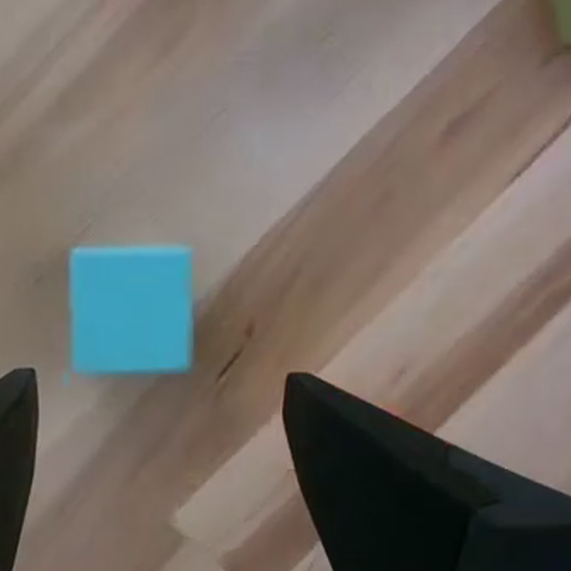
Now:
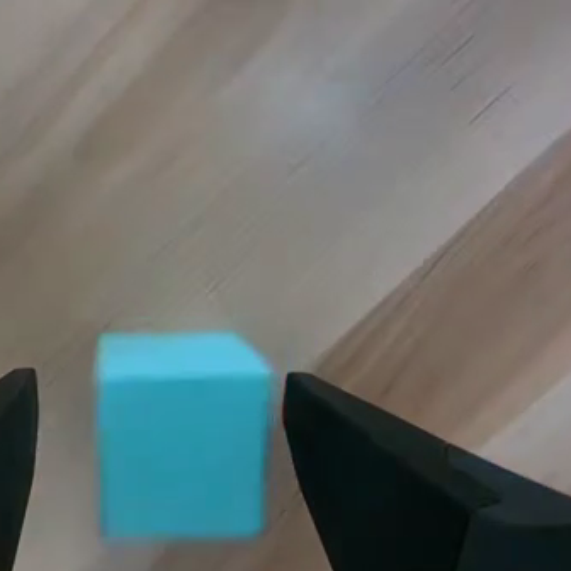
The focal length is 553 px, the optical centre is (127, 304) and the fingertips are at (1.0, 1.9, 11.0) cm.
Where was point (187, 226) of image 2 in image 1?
[133, 166]
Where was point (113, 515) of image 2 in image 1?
[77, 358]
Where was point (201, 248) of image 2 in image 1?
[143, 183]
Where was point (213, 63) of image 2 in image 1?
[151, 47]
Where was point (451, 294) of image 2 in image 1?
[328, 217]
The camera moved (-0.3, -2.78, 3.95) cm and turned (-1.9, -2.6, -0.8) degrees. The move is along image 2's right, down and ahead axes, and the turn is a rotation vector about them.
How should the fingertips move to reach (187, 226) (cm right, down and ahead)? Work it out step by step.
Match in image 1: (133, 166)
Lens distortion: small
With the camera's turn undone = (133, 166) rotated by (1.9, 2.6, 0.8) degrees = (160, 146)
Shift in y = 146 - 226 = -80 px
Pixels from centre = 146 - 304 = -158 px
Depth = (focal length * move down - pixels from centre * move ahead) / shift = (553 * (-2.78) - (-158) * 3.95) / (-80) = (-1537.34 - (-624.1)) / (-80) = -913.24 / (-80) = 11.4 cm
Right of the camera = (x - centre x) * depth / focal length = (187 - 127) * 11.4 / 553 = 1.2 cm
Down from the camera = (y - centre y) * depth / focal length = (226 - 304) * 11.4 / 553 = -1.6 cm
Offset = (right, down, depth) - fingertips = (1.2, -1.6, 11.4) - (1.0, 1.9, 11.0) = (0.2, -3.5, 0.4) cm
Between the fingers? no
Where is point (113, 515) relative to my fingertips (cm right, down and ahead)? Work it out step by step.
Match in image 1: (77, 358)
Lens distortion: small
With the camera's turn undone = (77, 358) rotated by (1.9, 2.6, 0.8) degrees = (102, 339)
Shift in y = 339 - 515 = -176 px
Pixels from centre = 339 - 304 = 35 px
Depth = (focal length * move down - pixels from centre * move ahead) / shift = (553 * (-2.78) - 35 * 3.95) / (-176) = (-1537.34 - 138.25) / (-176) = -1675.59 / (-176) = 9.5 cm
Right of the camera = (x - centre x) * depth / focal length = (113 - 127) * 9.5 / 553 = -0.2 cm
Down from the camera = (y - centre y) * depth / focal length = (515 - 304) * 9.5 / 553 = 3.6 cm
Offset = (right, down, depth) - fingertips = (-0.2, 3.6, 9.5) - (1.0, 1.9, 11.0) = (-1.2, 1.7, -1.5) cm
Between the fingers? maybe
